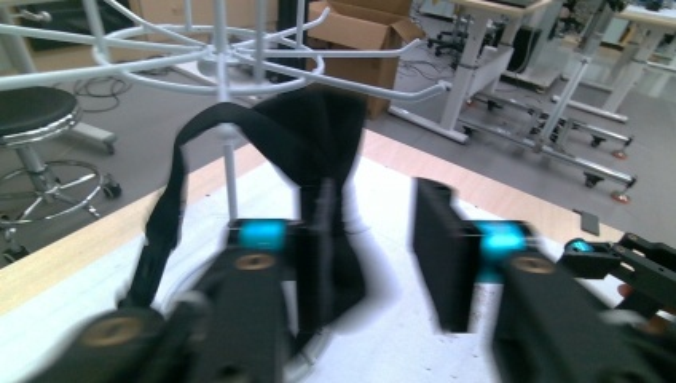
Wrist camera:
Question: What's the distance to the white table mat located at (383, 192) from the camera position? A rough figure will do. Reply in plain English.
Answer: It's 434 millimetres away.

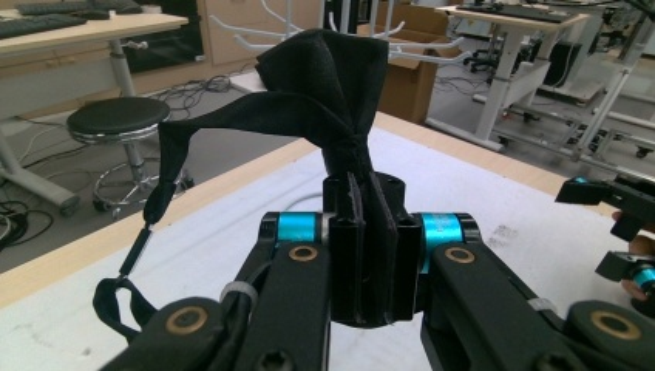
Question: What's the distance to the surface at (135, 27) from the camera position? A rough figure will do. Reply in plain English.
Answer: It's 1256 millimetres away.

